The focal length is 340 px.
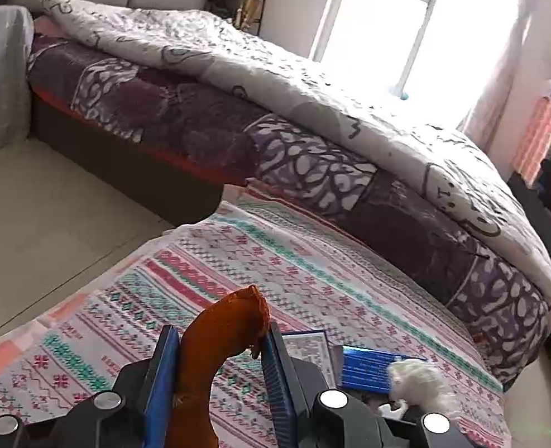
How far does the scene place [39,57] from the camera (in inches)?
33.50

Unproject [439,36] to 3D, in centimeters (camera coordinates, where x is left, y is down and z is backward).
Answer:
(-126.7, -139.6, -208.1)

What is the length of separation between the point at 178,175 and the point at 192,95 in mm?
194

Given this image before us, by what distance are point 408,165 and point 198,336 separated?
26.71 inches

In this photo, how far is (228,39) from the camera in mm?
1658

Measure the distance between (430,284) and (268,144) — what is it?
421mm

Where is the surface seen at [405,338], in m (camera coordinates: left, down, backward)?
(-0.193, 0.159, -0.457)

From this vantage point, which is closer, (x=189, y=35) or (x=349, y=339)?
(x=349, y=339)

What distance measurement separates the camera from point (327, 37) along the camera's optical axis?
241.8cm

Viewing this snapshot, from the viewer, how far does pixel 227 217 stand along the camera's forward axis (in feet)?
1.744

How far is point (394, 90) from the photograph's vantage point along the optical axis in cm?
242.1

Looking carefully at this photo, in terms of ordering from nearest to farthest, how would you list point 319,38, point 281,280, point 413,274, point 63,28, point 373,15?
point 281,280
point 413,274
point 63,28
point 373,15
point 319,38

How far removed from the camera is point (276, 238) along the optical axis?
1.706 ft

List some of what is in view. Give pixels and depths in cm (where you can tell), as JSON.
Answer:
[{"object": "bright window", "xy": [417, 10]}, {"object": "white printed duvet", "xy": [283, 105], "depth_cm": 76.1}, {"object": "curved orange-brown peel-looking scrap", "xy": [211, 373]}]

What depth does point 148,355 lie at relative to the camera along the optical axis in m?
0.307

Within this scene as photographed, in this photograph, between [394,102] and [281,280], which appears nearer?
[281,280]

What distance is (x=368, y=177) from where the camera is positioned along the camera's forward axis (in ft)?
2.215

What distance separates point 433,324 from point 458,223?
0.828ft
